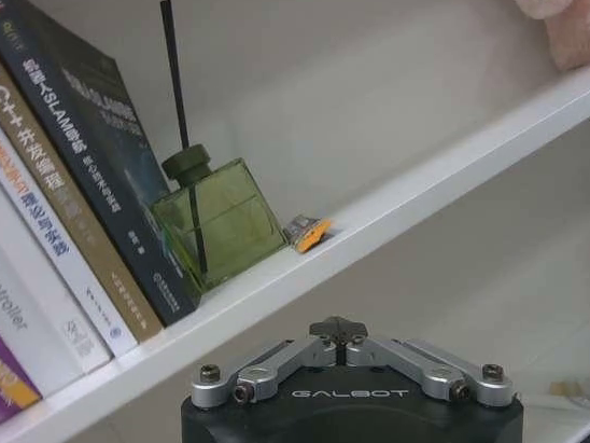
the spot at 338,304 z-depth: 523 millimeters
the spot at 279,199 depth: 512 millimeters
the spot at 154,170 z-depth: 438 millimeters
the spot at 154,170 to the spot at 279,199 straight line: 147 millimeters
more remote of the spot at 243,57 and the spot at 260,287: The spot at 243,57
d(the spot at 352,164, the spot at 567,16): 307 millimeters
distance camera to the spot at 567,16: 489 millimeters
spatial distance the spot at 260,287 to the spot at 338,304: 270 millimeters
